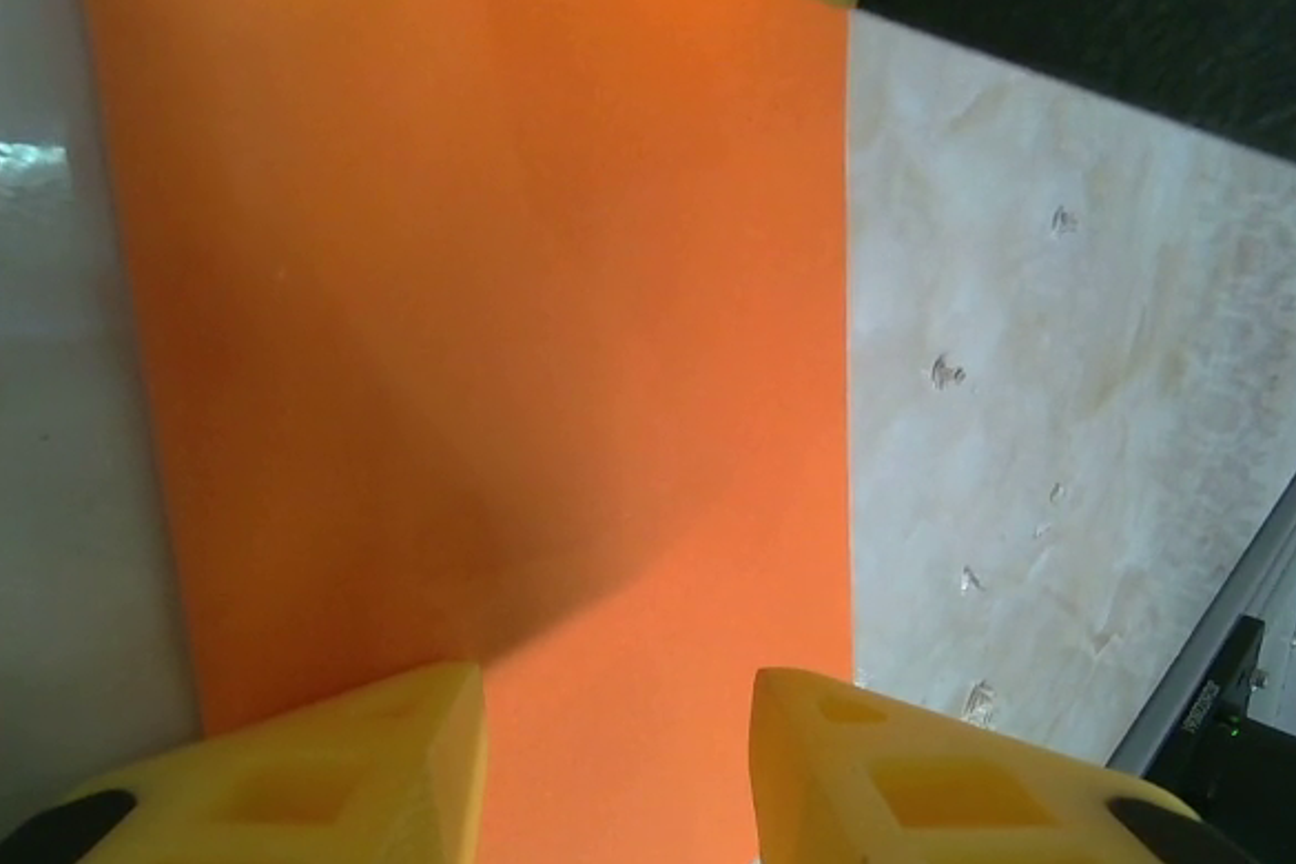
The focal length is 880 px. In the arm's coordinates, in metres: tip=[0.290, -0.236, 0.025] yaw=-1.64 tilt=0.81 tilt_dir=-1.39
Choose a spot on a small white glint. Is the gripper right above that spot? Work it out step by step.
Small white glint: pixel (27, 165)
Where the gripper would land: (548, 664)
Gap right in the picture ≈ -0.044 m
Gap up in the picture ≈ 0.057 m
Picture right, in the arm's axes = (cos(yaw), sin(yaw)) = (cos(-1.64), sin(-1.64)) = (-0.069, -0.998)
Picture up, in the arm's axes = (-sin(yaw), cos(yaw)) = (0.998, -0.069)
Move = gap right × picture right + gap up × picture up = -0.044 × (-0.069, -0.998) + 0.057 × (0.998, -0.069) = (0.060, 0.040) m
Goal = tip + move = (0.290, -0.236) + (0.060, 0.040) = (0.350, -0.196) m
Length of the move = √(0.060² + 0.040²) = 0.072 m
Lined up (within 0.02 m)? 0.072 ≥ 0.02, so no
